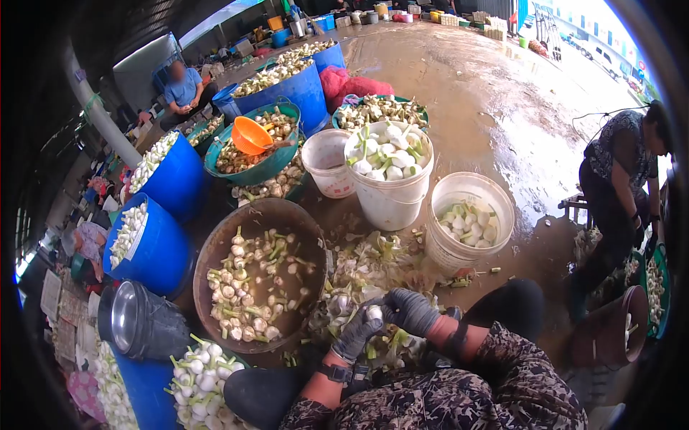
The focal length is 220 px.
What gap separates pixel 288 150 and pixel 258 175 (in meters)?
0.161

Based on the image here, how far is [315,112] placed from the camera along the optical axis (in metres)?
1.268

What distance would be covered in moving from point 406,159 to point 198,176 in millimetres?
1204

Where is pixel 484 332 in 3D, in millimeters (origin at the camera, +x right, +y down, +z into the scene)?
(259, 213, 314)

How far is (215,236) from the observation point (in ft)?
2.965

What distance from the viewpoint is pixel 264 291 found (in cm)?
84.5

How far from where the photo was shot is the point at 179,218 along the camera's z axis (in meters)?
1.062

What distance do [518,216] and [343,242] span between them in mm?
851

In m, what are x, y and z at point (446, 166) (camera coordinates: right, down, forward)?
(0.526, -0.278, 1.056)

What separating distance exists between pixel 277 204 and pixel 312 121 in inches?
24.97

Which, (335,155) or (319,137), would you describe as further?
(335,155)

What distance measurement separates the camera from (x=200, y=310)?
2.372 feet

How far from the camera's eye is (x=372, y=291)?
2.242ft

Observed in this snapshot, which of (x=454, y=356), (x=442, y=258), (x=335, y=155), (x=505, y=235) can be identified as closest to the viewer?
(x=454, y=356)

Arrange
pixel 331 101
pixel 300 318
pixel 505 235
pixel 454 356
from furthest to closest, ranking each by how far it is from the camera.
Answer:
pixel 331 101, pixel 300 318, pixel 505 235, pixel 454 356

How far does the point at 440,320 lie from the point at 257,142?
36.95 inches

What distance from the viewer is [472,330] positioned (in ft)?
1.074

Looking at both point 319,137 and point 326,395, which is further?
point 319,137

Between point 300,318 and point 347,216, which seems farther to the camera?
point 347,216

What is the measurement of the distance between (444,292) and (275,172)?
860mm

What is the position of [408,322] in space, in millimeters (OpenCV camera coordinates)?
(120, 199, 380)

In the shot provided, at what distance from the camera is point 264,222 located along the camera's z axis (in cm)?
98.3

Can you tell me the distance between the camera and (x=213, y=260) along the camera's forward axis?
2.952 ft
